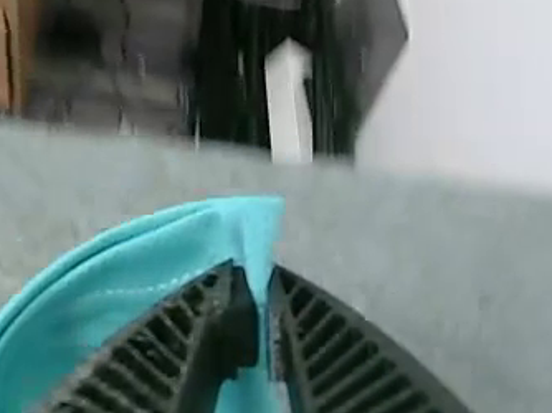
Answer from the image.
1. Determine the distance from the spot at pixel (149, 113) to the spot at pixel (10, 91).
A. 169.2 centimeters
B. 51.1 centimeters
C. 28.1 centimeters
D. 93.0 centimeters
C
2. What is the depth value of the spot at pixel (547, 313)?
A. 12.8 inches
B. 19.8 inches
B
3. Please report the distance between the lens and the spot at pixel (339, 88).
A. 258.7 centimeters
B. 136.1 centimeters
B
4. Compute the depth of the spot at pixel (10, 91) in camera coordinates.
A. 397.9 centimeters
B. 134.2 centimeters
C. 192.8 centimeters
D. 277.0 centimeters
B
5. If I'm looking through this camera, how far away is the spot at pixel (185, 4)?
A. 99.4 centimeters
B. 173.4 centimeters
B
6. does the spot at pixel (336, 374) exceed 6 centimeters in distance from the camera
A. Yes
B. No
A
